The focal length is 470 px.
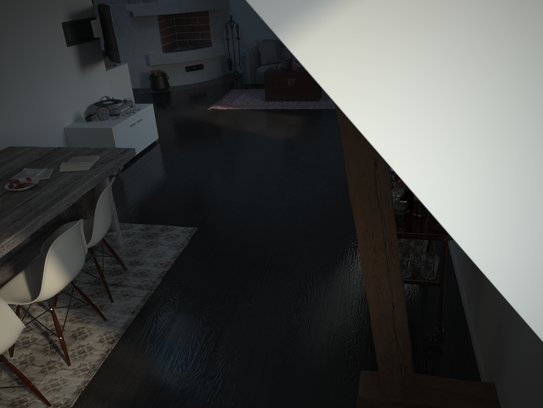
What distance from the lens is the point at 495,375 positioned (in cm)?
220

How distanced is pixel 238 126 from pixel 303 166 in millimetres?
1880

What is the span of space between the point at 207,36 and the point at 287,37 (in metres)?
9.71

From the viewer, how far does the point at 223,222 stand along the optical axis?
4143mm

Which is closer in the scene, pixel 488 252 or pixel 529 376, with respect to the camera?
pixel 488 252

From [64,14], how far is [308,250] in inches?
156

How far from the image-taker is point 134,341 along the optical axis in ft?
9.26

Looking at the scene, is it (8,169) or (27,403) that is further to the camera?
(8,169)

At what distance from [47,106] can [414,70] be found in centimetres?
513

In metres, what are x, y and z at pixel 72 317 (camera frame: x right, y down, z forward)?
(-1.29, 0.74, 3.05)

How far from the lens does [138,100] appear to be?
340 inches

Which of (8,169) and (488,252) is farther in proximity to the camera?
(8,169)

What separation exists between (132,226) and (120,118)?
6.37ft

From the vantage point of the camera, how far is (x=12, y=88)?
4576 millimetres

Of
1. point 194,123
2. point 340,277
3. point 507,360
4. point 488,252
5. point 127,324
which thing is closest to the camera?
point 488,252

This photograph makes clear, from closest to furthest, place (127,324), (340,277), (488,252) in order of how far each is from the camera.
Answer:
(488,252)
(127,324)
(340,277)

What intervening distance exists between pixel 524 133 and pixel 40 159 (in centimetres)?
350

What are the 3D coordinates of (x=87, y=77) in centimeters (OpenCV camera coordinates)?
(-225, -155, 576)

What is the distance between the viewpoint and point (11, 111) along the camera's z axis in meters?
4.58

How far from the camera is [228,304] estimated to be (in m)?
3.09

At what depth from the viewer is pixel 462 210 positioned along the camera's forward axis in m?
0.84

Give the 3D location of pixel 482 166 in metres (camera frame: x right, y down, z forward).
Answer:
(0.36, -0.06, 0.80)

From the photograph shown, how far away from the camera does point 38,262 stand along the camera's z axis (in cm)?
289
